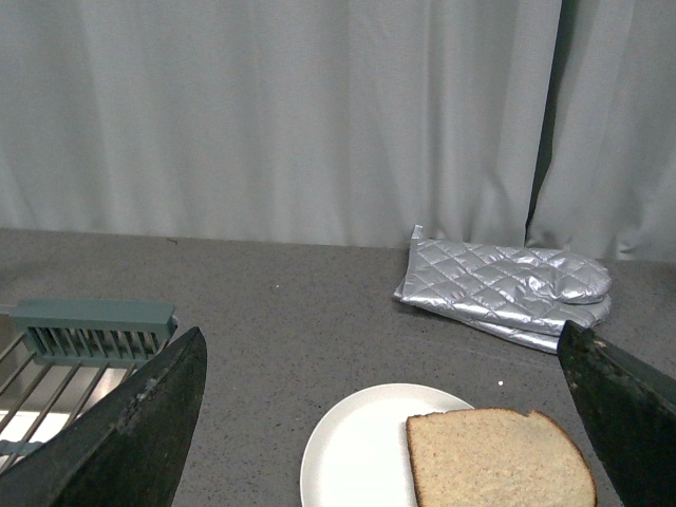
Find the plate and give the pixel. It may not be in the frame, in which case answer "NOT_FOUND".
(354, 455)
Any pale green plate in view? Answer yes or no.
No.
